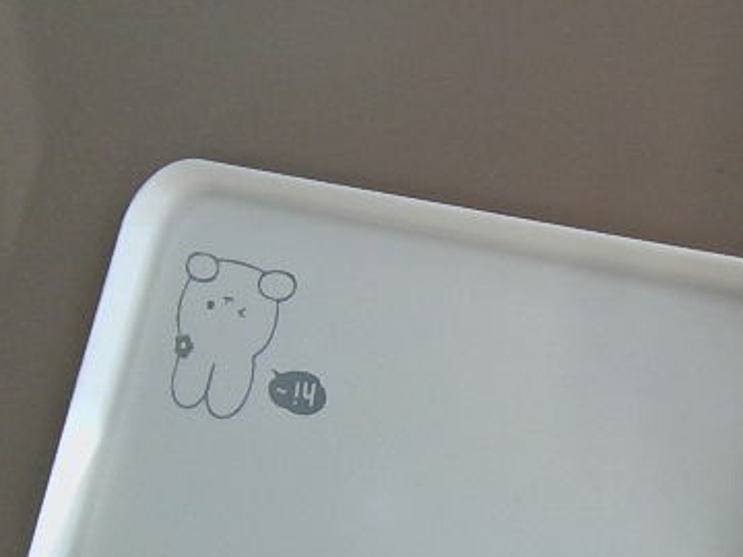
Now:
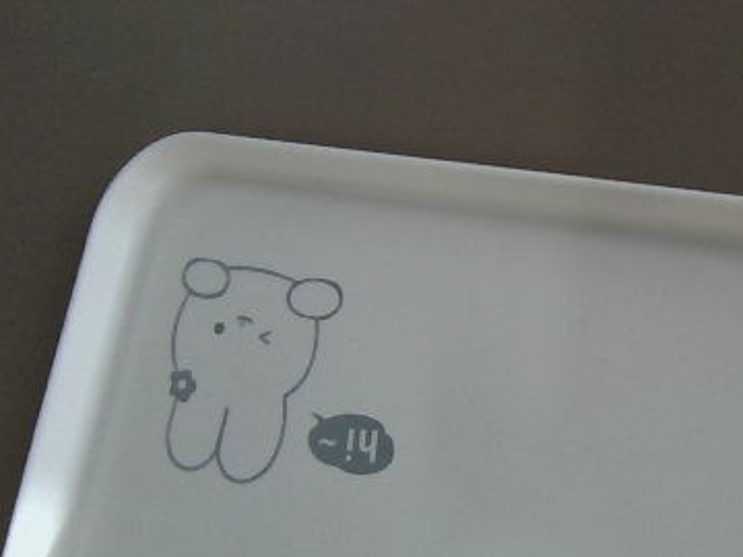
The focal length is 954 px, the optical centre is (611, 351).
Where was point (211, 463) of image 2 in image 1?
[201, 403]
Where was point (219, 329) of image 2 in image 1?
[210, 305]
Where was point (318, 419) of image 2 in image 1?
[276, 374]
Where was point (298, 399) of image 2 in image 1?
[262, 359]
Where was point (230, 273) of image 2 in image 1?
[219, 264]
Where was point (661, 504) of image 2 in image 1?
[501, 442]
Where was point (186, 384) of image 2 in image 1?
[186, 345]
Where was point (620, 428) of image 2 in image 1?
[477, 387]
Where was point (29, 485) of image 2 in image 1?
[75, 414]
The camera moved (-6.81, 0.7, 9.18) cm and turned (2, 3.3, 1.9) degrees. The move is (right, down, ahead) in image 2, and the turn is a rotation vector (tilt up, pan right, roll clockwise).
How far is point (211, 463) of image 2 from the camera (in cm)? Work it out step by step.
Same point in image 1: (201, 403)
Lens distortion: small
With the camera's turn undone = (201, 403) rotated by (-2, -3.3, -1.9) degrees = (136, 453)
Parallax in x = 136 - 211 = -75 px
Pixels from centre = 136 - 611 = -475 px
Depth = (focal length × move right - pixels from centre × move ahead) / parallax = (954 × (-6.81) - (-475) × 9.18) / (-75) = (-6496.74 - (-4360.5)) / (-75) = -2136.24 / (-75) = 28.5 cm
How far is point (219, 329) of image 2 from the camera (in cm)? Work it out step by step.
Same point in image 1: (210, 305)
Lens distortion: small
With the camera's turn undone = (210, 305) rotated by (-2, -3.3, -1.9) degrees = (143, 352)
Parallax in x = 143 - 219 = -76 px
Pixels from centre = 143 - 611 = -468 px
Depth = (focal length × move right - pixels from centre × move ahead) / parallax = (954 × (-6.81) - (-468) × 9.18) / (-76) = (-6496.74 - (-4296.24)) / (-76) = -2200.5 / (-76) = 29.0 cm
